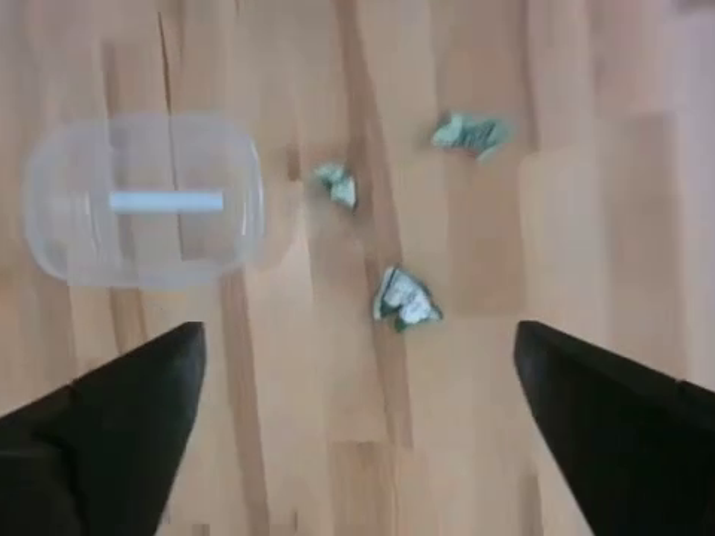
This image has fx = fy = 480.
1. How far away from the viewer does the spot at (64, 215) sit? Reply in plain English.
Estimated at 0.328 metres.
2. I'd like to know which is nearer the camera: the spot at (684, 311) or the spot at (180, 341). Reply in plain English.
That's the spot at (180, 341).
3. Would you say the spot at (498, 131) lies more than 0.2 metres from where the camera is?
yes
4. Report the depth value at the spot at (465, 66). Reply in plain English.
0.299 metres from the camera.
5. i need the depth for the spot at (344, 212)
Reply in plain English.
Around 0.310 metres.
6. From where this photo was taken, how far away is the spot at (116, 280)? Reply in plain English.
It's roughly 0.327 metres from the lens.
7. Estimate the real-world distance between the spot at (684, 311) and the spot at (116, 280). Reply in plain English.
approx 0.360 metres
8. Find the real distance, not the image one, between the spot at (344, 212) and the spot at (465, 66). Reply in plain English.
About 0.115 metres, straight-line.
